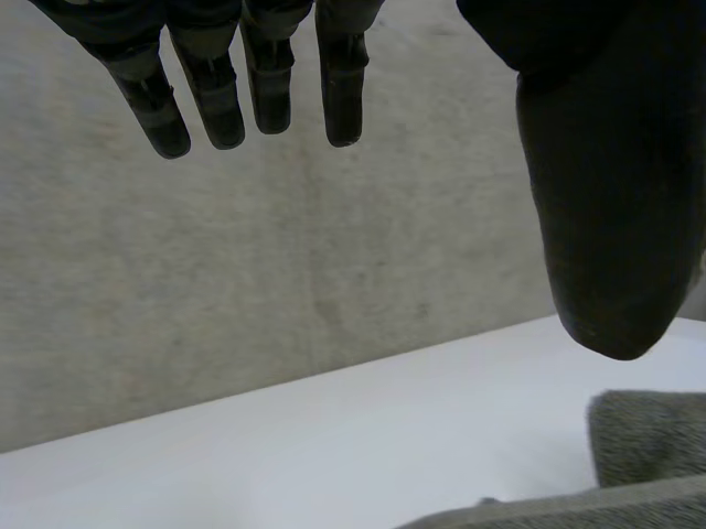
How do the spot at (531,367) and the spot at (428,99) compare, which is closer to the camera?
That's the spot at (531,367).

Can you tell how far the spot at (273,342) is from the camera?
Estimated at 69.8 centimetres.

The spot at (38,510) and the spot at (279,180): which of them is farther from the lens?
The spot at (279,180) is deeper.

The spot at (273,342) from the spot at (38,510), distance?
Somewhere around 35.0 centimetres.

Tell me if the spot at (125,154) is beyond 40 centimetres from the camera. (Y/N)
Y

